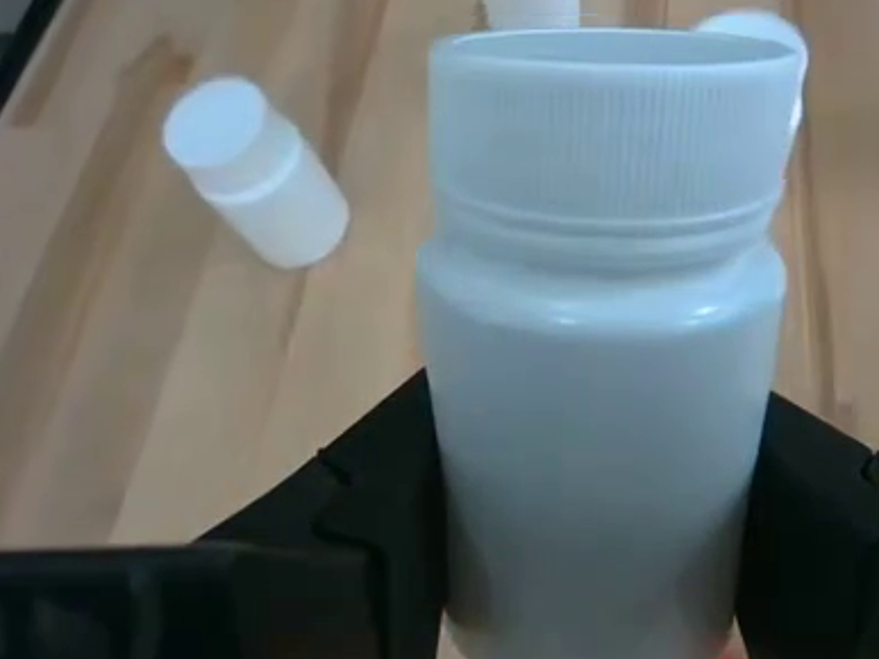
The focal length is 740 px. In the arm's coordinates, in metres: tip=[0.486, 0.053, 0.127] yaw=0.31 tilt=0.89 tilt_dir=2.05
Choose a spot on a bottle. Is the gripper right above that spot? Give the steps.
Bottle: at (603, 335)
Going straight down, the gripper lands at: (594, 398)
Gap right in the image ≈ 0.006 m
Gap up in the image ≈ -0.013 m, ignoring height (the point only appears above the landing spot because of the viewpoint)
Image right, in the arm's axes = (cos(yaw), sin(yaw)) = (cos(0.31), sin(0.31)) = (0.952, 0.305)
Image up, in the arm's axes = (-sin(yaw), cos(yaw)) = (-0.305, 0.952)
Move = gap right × image right + gap up × image up = 0.006 × (0.952, 0.305) + (-0.013) × (-0.305, 0.952) = (0.010, -0.011) m
Goal = tip + move = (0.486, 0.053) + (0.010, -0.011) = (0.496, 0.042) m
Length of the move = √(0.010² + (-0.011)²) = 0.015 m
Lined up (within 0.02 m)? 0.015 < 0.02, so yes
